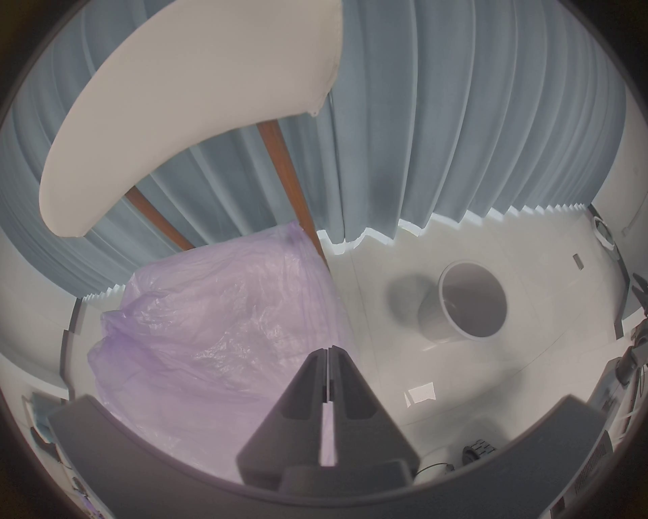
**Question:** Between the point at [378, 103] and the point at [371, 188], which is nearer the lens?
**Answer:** the point at [378, 103]

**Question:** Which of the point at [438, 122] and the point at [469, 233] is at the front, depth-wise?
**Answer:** the point at [438, 122]

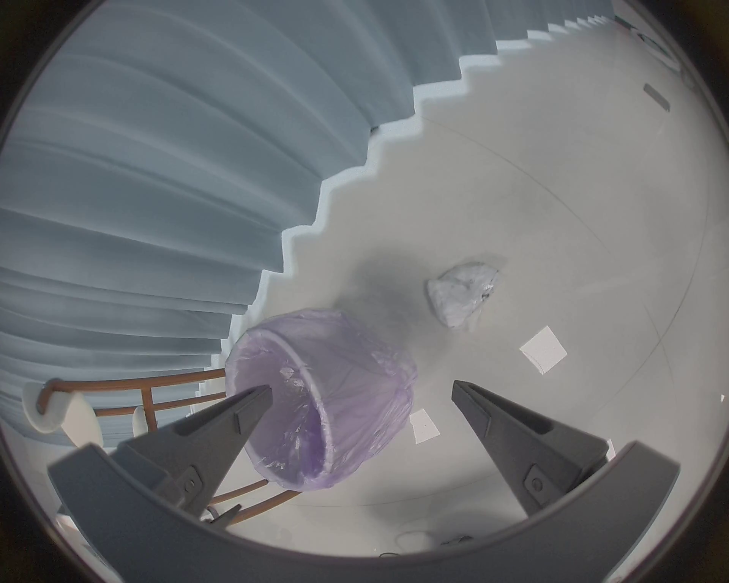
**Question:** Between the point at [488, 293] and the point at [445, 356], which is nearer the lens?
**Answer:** the point at [488, 293]

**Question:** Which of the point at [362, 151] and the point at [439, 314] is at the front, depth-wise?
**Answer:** the point at [439, 314]

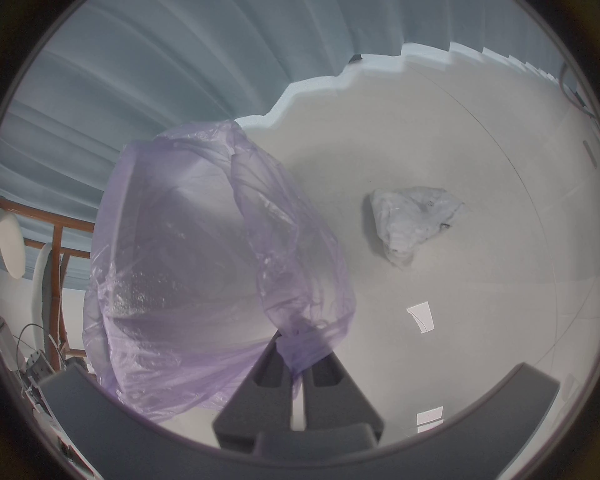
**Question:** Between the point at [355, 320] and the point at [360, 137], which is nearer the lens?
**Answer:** the point at [355, 320]

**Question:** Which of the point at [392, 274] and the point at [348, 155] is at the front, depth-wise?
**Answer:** the point at [392, 274]

